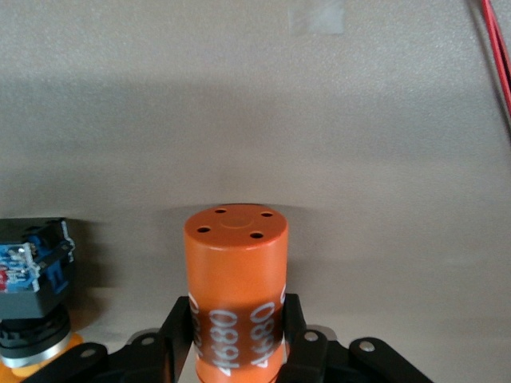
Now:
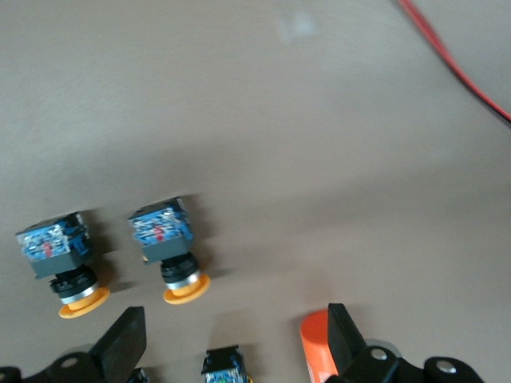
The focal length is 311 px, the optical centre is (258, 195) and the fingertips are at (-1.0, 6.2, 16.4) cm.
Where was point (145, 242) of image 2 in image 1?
out of view
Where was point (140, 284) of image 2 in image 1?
out of view
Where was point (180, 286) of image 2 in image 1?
[24, 363]
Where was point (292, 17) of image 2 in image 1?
[318, 5]
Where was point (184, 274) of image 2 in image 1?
[37, 346]
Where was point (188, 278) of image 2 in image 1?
[44, 352]
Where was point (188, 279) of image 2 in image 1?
[42, 354]
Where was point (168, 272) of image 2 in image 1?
[7, 340]
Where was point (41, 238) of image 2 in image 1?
out of view
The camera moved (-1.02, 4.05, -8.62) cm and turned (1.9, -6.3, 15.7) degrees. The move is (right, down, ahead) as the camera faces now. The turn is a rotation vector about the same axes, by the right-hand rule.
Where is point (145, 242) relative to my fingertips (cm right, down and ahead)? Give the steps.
In image 1: out of view, so can't triangulate
Depth ≈ 23.3 cm
Right of the camera = (x − centre x) × depth ÷ focal length = (145 − 258) × 23.3 ÷ 311 = -8.5 cm
Down from the camera = (y − centre y) × depth ÷ focal length = (242 − 195) × 23.3 ÷ 311 = 3.5 cm
From the fingertips = (right, down, depth) − fingertips = (-8.5, 3.5, 23.3) − (-1.0, 6.2, 16.4) = (-7.5, -2.7, 6.9) cm
Would closing now pinch that exact spot? no
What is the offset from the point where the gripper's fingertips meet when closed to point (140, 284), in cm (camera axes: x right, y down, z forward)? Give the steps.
In image 1: out of view, so can't triangulate
Depth ≈ 27.5 cm
Right of the camera = (x − centre x) × depth ÷ focal length = (140 − 258) × 27.5 ÷ 311 = -10.4 cm
Down from the camera = (y − centre y) × depth ÷ focal length = (284 − 195) × 27.5 ÷ 311 = 7.9 cm
From the fingertips = (right, down, depth) − fingertips = (-10.4, 7.9, 27.5) − (-1.0, 6.2, 16.4) = (-9.4, 1.7, 11.1) cm
Would closing now pinch that exact spot? no
